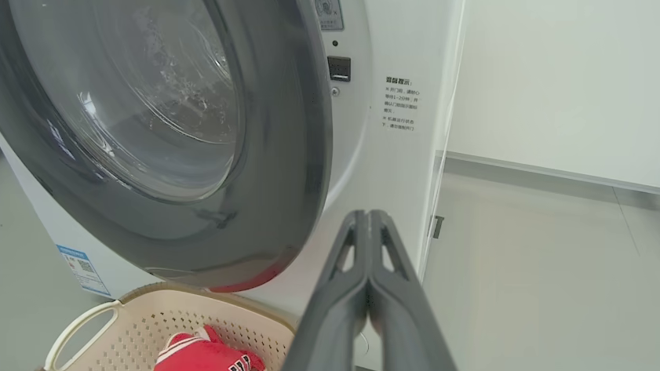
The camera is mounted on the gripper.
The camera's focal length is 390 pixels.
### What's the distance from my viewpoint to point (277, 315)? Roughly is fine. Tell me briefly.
About 19 inches from the camera.

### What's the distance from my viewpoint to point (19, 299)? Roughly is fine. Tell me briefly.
About 27 inches from the camera.

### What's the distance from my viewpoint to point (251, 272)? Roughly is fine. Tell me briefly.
About 14 inches from the camera.

